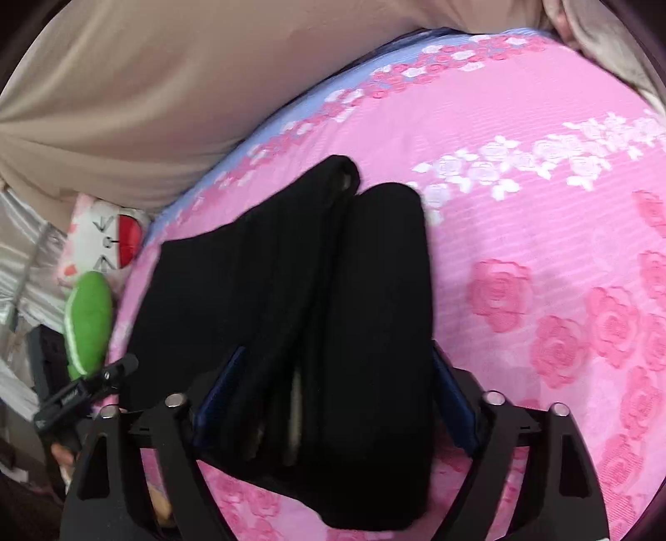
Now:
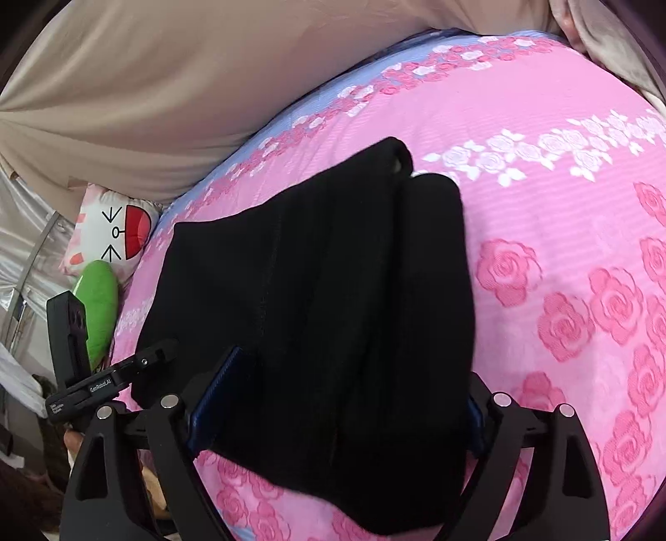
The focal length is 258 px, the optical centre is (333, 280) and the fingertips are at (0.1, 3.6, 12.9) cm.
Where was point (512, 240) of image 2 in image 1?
[507, 260]
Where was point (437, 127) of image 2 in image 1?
[428, 134]
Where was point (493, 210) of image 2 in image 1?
[487, 226]
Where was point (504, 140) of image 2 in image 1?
[498, 147]
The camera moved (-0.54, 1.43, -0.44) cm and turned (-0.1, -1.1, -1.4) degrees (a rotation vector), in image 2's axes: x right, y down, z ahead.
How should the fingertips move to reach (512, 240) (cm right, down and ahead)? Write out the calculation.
Same point in image 1: (507, 260)
Lens distortion: too large to triangulate
Estimated depth ≈ 12.3 cm
Right of the camera ≈ 10.4 cm
Down from the camera ≈ -2.3 cm
From the fingertips = (right, down, depth) - fingertips = (10.4, -2.3, 12.3) - (0.1, 3.6, 12.9) = (10.3, -5.9, -0.6) cm
Between the fingers? no
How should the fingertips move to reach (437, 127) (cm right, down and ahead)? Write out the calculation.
Same point in image 1: (428, 134)
Lens distortion: too large to triangulate
Estimated depth ≈ 21.0 cm
Right of the camera ≈ 10.4 cm
Down from the camera ≈ -15.3 cm
From the fingertips = (right, down, depth) - fingertips = (10.4, -15.3, 21.0) - (0.1, 3.6, 12.9) = (10.3, -18.9, 8.1) cm
Between the fingers? no
